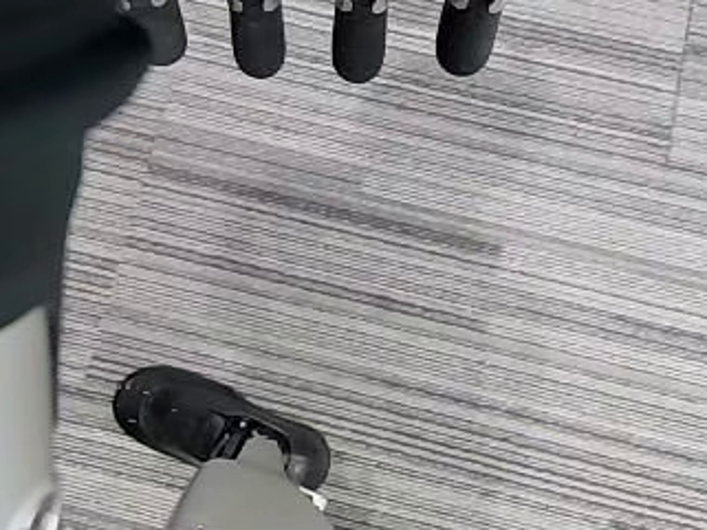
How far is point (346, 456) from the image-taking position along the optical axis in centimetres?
60.2

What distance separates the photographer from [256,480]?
38.2 cm

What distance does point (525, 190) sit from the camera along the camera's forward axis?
627 mm

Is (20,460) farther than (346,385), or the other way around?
(346,385)

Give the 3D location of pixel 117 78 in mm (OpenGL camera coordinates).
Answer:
(-24, 19, -68)

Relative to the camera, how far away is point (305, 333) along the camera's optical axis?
0.608 m

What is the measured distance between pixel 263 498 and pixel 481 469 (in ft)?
0.946

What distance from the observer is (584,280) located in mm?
624

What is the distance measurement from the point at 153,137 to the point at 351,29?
0.474 m

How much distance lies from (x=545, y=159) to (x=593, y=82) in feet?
0.285

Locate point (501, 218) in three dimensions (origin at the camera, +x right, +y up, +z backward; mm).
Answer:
(129, 42, -624)

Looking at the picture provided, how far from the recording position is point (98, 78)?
0.065 m

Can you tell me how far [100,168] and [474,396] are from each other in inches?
15.14

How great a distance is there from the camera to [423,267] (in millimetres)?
617

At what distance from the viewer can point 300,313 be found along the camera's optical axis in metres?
0.609

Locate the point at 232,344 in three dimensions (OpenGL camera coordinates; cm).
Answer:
(-10.5, -6.8, -60.5)

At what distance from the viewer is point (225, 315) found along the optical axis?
1.992 ft

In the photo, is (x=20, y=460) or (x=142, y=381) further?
(x=142, y=381)

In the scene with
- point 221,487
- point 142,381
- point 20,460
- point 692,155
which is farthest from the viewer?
point 692,155

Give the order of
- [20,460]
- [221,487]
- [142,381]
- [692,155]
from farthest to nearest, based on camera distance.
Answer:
1. [692,155]
2. [142,381]
3. [221,487]
4. [20,460]

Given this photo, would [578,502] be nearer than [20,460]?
No

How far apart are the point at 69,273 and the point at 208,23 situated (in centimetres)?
26.0

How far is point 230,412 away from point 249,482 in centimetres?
20.1
